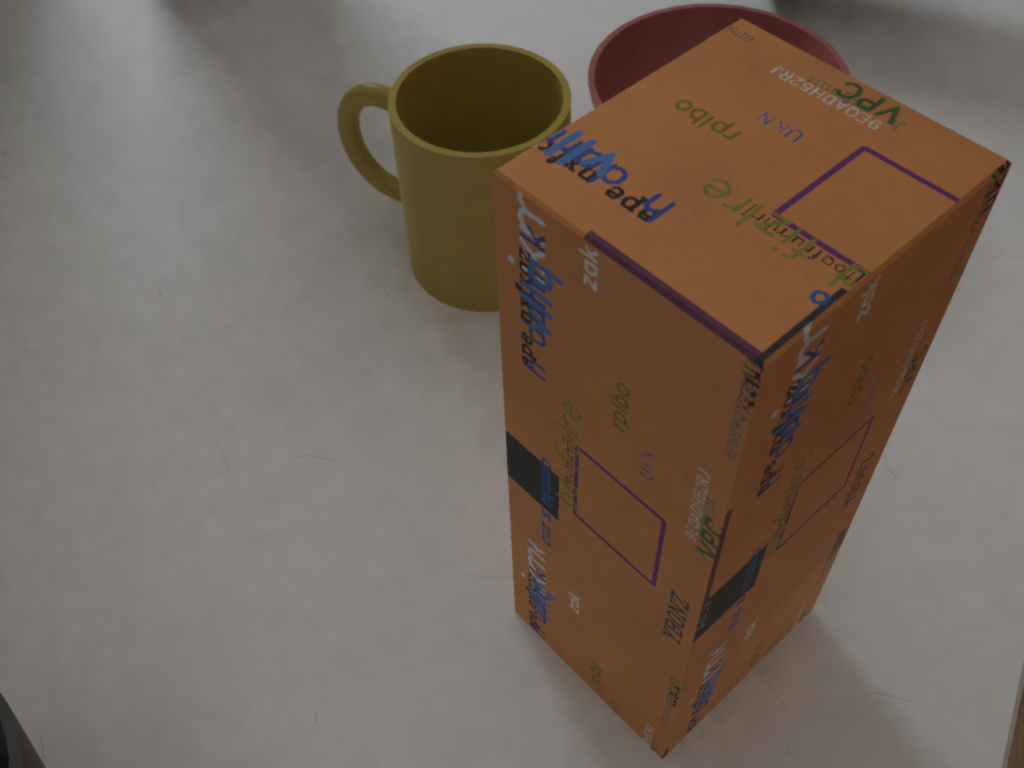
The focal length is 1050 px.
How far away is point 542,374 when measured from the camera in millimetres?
247

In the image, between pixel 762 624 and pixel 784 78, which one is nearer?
pixel 784 78

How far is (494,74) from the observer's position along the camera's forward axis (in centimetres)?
44.4

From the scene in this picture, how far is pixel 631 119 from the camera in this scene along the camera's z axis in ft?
0.724

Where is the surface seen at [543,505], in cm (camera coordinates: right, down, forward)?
(0.9, 3.4, 29.3)

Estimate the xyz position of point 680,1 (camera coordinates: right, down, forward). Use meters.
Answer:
(0.096, -0.219, 0.602)

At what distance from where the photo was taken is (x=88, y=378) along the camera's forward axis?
1.450 ft

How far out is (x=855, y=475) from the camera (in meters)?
0.284

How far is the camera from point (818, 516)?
0.283m

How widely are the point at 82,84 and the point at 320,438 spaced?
282mm

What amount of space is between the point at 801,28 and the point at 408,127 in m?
0.209

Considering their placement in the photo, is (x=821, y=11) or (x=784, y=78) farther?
(x=821, y=11)

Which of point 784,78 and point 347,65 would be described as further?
point 347,65

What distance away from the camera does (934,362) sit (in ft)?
1.429

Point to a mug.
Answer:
(450, 183)

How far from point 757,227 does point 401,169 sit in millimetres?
245

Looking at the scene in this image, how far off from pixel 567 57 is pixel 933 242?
0.399 m

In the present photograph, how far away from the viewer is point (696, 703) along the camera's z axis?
1.054ft
